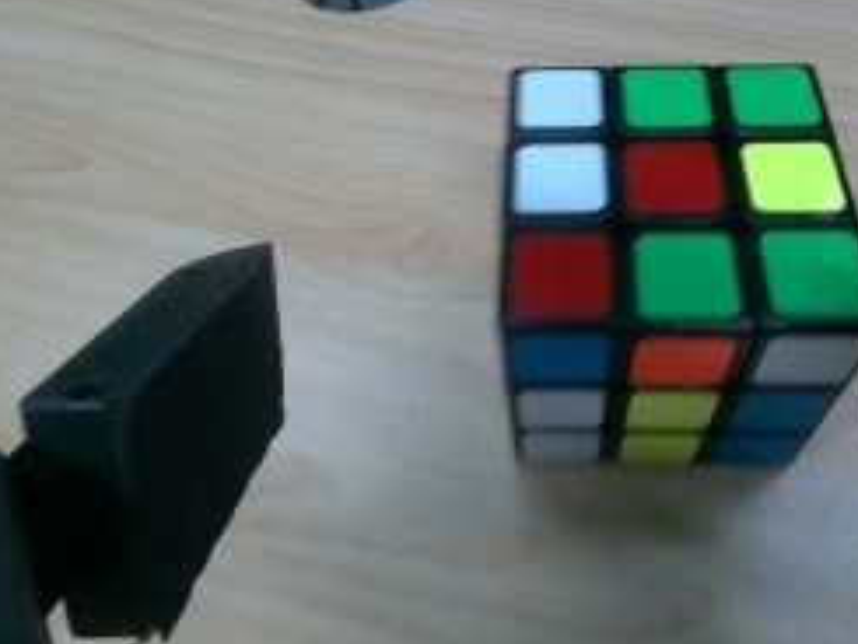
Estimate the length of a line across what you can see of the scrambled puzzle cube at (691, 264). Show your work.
Physical size ≈ 7.4 cm
Endpoints: (691, 68), (691, 460)
Apparent size = 460 − 68 = 392 px
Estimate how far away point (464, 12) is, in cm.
24.0
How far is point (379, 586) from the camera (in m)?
0.143
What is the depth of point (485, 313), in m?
0.176
